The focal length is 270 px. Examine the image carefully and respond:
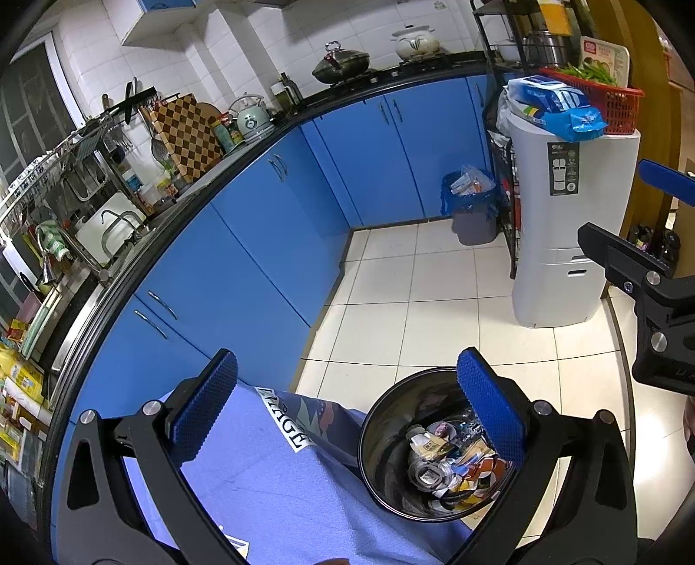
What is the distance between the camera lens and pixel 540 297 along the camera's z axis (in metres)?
0.684

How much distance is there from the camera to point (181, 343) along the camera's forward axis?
1.989ft

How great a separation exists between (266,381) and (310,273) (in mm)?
510

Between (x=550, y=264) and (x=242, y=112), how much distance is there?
1.578 metres

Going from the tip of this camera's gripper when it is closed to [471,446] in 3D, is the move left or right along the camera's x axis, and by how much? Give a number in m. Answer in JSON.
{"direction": "right", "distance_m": 0.241}

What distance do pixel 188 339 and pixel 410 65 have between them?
4.888 ft

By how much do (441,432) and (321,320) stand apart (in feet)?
2.875

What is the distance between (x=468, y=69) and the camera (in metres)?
0.760

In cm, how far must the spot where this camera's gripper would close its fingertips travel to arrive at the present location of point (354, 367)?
92.2

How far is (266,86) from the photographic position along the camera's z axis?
1272 mm

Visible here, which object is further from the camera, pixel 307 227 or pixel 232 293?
pixel 307 227

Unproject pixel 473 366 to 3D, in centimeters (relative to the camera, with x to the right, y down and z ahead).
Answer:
(5.1, 3.5, 9.5)

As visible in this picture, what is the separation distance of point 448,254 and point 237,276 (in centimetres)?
93.5

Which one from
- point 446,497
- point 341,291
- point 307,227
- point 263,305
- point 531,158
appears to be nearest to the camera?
point 446,497

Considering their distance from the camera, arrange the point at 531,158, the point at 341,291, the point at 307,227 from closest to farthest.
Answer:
1. the point at 531,158
2. the point at 307,227
3. the point at 341,291

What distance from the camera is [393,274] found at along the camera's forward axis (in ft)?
4.161

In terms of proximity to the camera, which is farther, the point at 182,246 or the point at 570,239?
the point at 182,246

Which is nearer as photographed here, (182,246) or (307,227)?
(182,246)

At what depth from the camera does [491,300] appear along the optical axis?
37.22 inches

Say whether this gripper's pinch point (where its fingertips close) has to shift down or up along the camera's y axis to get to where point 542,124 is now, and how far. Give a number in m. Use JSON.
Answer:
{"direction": "up", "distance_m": 0.343}

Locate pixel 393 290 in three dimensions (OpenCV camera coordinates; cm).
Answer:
(21.3, 5.0, 119.9)

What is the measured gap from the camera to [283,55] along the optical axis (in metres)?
1.260

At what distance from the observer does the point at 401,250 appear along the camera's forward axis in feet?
4.458

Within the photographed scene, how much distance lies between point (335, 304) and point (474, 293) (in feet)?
2.106

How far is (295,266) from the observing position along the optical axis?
108.7 cm

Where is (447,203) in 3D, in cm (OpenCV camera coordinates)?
(44.8, -33.6, 110.3)

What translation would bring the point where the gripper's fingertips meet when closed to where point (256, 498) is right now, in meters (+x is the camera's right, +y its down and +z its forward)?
(-0.110, 0.235, 0.102)
